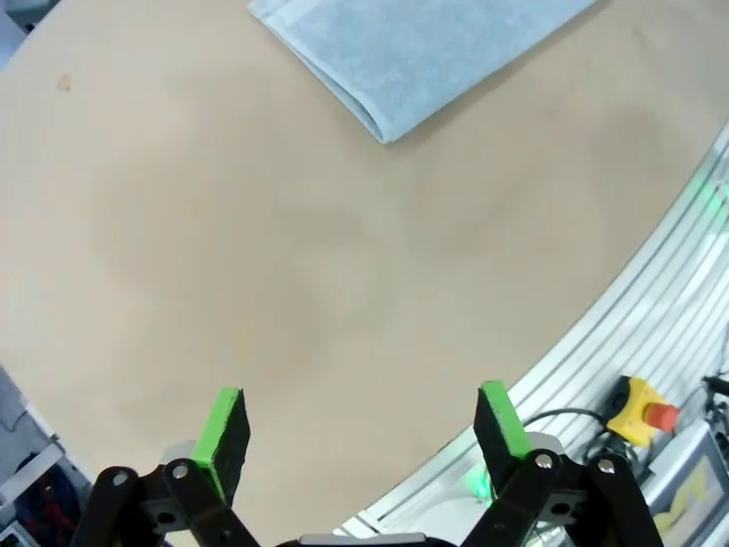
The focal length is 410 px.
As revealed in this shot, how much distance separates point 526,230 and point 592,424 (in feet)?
1.190

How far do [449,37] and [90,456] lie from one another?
0.519 m

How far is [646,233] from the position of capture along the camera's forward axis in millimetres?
347

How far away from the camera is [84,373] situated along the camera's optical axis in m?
0.316

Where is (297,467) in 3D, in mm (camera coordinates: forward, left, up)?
(340, 58, -167)

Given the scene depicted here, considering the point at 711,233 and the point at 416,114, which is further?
the point at 711,233

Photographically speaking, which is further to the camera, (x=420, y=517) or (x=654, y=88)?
(x=420, y=517)

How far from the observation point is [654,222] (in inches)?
13.64

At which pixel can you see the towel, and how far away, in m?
(420, 52), 0.313 m

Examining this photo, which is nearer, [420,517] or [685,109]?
[685,109]

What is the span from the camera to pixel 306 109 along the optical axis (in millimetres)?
312

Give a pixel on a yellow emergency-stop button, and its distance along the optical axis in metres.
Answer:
(640, 408), 0.454 metres

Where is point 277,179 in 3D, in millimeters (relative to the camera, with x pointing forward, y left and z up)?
(315, 67, 79)

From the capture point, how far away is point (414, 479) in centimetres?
49.7

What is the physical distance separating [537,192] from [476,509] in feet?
1.323

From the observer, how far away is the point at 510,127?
12.83 inches

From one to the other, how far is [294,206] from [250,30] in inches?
6.39

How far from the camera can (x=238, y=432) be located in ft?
0.412

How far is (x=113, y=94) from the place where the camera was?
29.5cm
